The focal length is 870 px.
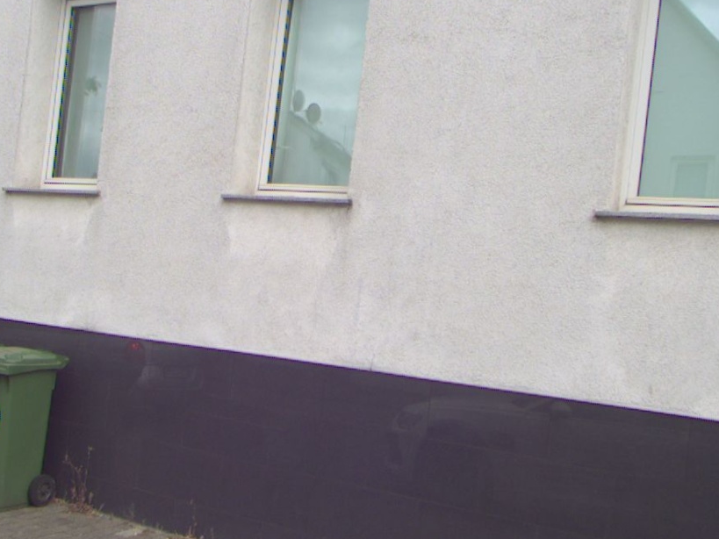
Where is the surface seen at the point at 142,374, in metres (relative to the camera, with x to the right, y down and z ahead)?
(-1.33, 0.61, 5.16)

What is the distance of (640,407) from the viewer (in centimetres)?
398

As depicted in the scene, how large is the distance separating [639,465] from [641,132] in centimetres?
156

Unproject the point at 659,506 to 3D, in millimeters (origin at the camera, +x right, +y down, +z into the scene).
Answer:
(1306, 1001, 3840)

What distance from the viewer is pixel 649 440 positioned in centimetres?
391

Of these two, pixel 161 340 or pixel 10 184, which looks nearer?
pixel 161 340

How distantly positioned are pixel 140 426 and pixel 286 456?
1.05 metres

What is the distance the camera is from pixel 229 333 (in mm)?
4954

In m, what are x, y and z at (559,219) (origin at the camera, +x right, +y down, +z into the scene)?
(0.94, -0.22, 4.24)

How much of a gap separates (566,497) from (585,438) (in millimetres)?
279

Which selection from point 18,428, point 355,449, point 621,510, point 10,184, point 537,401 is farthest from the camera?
point 10,184

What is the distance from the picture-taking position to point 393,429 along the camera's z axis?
14.5ft

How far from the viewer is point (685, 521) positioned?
3815 millimetres

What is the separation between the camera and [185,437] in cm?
499

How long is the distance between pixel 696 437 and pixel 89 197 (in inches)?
149

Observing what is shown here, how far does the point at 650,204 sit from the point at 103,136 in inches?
129

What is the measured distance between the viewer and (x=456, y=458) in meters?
4.25

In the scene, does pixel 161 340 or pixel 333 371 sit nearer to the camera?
pixel 333 371

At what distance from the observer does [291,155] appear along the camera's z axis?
5250 mm

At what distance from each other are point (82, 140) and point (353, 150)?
93.2 inches

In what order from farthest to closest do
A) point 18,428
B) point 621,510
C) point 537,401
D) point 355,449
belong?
point 18,428 > point 355,449 > point 537,401 > point 621,510

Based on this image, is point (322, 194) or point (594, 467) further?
point (322, 194)

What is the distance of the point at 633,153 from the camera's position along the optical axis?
4389 millimetres
